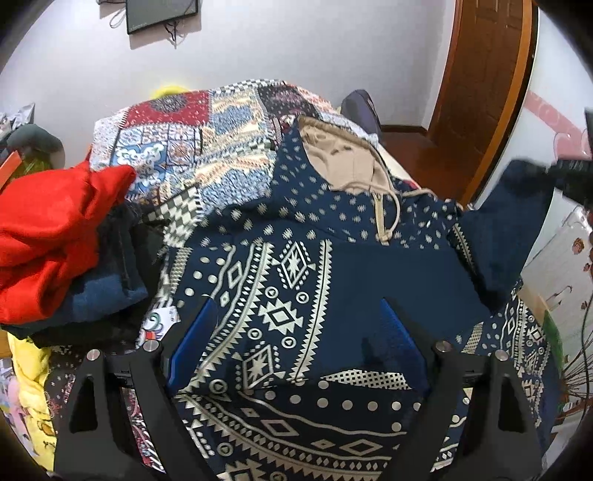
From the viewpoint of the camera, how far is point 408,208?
12.14 inches

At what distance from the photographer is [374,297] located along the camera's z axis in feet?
0.702

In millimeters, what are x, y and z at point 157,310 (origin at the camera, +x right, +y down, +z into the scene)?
(-149, 78, 203)

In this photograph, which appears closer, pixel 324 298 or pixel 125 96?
pixel 324 298

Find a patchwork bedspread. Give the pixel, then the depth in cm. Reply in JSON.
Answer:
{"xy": [178, 147], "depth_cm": 43.2}

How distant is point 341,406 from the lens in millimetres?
131

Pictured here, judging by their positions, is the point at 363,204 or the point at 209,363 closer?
the point at 209,363

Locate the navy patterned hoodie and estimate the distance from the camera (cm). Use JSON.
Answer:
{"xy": [296, 281], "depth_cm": 21.7}

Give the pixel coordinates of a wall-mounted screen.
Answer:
(159, 14)

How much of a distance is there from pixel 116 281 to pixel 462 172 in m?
2.042

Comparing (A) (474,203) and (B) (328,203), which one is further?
(A) (474,203)

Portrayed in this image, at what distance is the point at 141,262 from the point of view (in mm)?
224

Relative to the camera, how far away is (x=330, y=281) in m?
0.220

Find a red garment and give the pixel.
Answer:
[55, 229]

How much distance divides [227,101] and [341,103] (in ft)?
3.551

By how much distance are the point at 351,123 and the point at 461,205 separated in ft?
2.957

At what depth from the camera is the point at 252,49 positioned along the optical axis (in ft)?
3.066

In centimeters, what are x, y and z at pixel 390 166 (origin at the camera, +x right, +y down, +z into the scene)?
(23.3, -17.8, 51.0)

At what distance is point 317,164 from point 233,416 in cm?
35.8

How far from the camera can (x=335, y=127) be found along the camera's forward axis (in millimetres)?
460

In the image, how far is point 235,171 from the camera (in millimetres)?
324
